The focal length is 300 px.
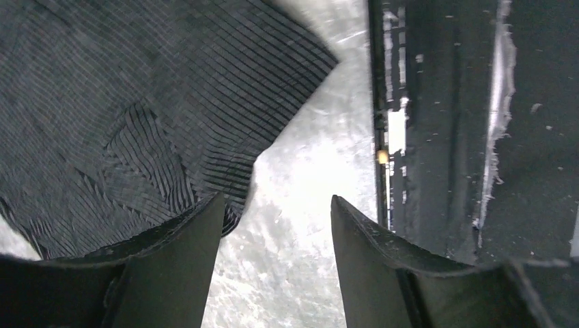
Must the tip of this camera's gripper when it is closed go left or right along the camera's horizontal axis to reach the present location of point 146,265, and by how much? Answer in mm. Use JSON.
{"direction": "left", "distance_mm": 28}

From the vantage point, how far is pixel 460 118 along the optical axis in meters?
0.189

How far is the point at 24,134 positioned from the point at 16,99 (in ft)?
0.101

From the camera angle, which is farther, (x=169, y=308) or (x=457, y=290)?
(x=169, y=308)

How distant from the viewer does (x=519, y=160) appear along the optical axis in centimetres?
18.8

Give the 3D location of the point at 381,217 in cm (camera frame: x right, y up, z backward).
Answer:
(7.1, -4.0, -22.7)

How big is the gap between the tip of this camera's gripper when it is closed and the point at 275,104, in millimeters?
83

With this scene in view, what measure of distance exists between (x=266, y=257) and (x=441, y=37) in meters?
0.212

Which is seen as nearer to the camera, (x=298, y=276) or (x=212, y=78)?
(x=212, y=78)

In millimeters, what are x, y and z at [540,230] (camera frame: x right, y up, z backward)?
(174, -45, -202)

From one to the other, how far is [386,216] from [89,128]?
249 millimetres

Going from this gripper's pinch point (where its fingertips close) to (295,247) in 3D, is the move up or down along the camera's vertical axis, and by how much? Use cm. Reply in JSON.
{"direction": "down", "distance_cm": 5.2}

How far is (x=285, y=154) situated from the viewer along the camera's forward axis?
223 mm

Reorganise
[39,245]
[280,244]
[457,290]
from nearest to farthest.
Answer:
1. [457,290]
2. [280,244]
3. [39,245]

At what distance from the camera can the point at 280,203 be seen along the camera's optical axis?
23.9 cm

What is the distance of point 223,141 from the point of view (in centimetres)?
21.8

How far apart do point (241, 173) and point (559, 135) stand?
0.212 meters

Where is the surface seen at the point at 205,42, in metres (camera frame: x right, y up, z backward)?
(-0.058, 0.086, -0.205)

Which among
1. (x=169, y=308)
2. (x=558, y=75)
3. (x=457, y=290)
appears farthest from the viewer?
(x=558, y=75)

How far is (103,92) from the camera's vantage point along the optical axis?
0.229m

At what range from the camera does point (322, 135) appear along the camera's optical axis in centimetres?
21.2

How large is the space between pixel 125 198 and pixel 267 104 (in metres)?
0.156

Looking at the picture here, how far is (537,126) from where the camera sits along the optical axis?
17.9 centimetres

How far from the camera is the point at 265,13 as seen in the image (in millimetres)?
189

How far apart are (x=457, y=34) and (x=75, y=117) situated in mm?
285

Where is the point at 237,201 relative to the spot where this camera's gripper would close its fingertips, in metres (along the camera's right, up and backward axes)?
(-0.035, -0.011, -0.088)

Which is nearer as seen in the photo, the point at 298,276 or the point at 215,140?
the point at 215,140
